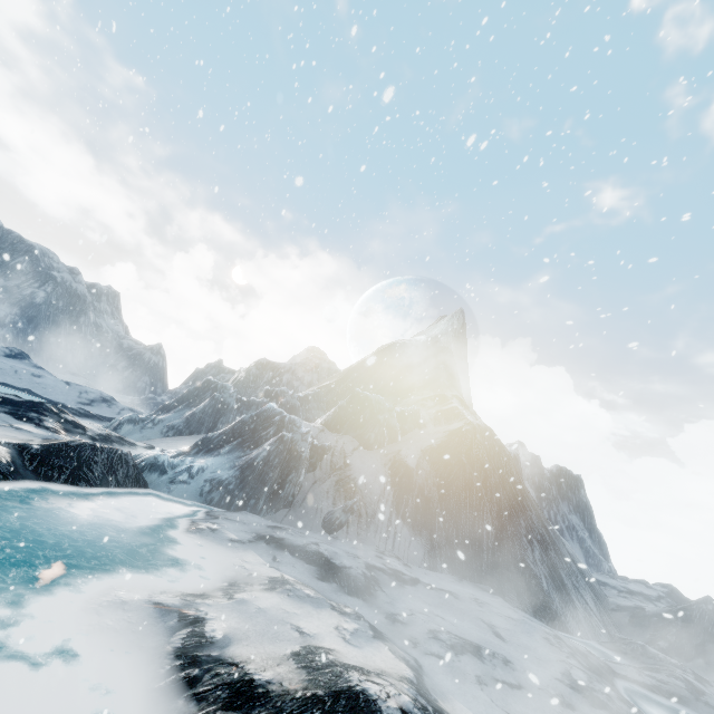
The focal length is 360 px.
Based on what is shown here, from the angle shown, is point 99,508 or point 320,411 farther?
point 320,411

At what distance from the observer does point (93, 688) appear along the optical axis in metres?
4.59

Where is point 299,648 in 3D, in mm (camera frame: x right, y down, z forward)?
(-1003, 5091, 6230)

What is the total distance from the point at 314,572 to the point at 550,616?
1443 cm

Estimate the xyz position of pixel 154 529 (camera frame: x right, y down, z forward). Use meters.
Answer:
(-6.45, 5.49, 11.38)

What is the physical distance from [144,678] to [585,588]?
26283 millimetres

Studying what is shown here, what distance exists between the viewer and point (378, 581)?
41.9 feet

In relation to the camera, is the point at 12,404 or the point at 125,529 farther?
the point at 12,404

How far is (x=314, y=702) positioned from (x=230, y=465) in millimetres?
16015

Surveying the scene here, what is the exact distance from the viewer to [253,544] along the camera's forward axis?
12.4 meters

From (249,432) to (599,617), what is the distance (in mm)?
23125

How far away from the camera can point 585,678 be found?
34.2 feet

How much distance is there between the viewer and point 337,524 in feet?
61.5

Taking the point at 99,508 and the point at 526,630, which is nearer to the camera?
the point at 99,508

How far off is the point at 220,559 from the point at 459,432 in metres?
20.6

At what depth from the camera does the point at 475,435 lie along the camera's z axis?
87.7 feet

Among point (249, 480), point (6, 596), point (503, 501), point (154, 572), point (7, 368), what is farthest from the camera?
point (7, 368)

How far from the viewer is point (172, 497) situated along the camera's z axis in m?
15.8

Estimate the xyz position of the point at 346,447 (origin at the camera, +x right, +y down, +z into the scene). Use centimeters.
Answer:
(-75, 644, 2530)

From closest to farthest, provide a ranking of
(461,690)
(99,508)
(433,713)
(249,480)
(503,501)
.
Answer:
(433,713) < (461,690) < (99,508) < (249,480) < (503,501)

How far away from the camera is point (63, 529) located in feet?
30.3

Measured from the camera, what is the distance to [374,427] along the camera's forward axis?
1078 inches

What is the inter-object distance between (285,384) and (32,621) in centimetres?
7544
